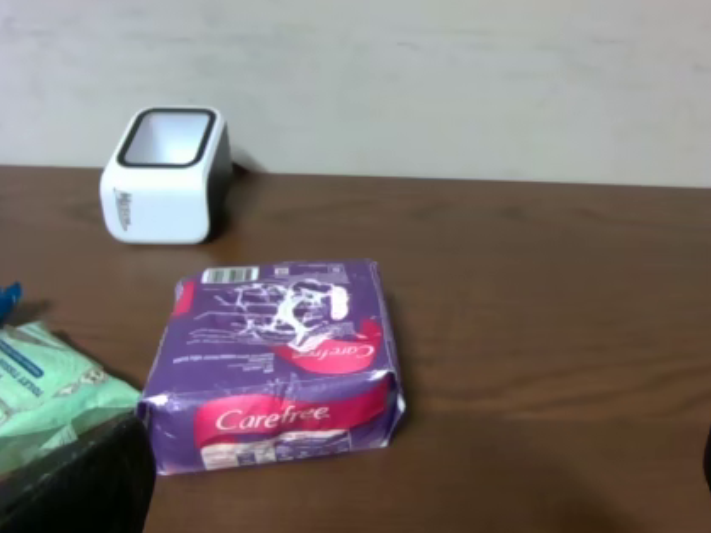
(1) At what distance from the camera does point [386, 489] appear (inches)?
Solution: 10.8 inches
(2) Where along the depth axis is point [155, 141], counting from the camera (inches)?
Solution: 19.7 inches
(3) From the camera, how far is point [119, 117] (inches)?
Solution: 23.9 inches
